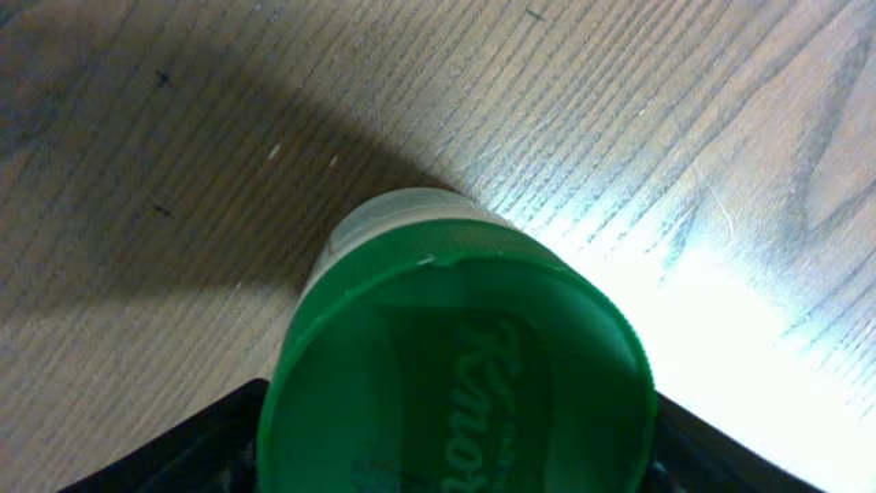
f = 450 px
Q1. Say whether I should move up or down, in my camera's view, to point at the green lid at <463, 384>.
A1. up

Q2. Looking at this photo, what's the depth of the green lid at <463, 384>? Use centimetres. Number only.
A2. 8.2

Q3. how far left or right do the fingers have to go to be in line with the green lid at <463, 384>
Use centimetres.
A3. right by 0.5

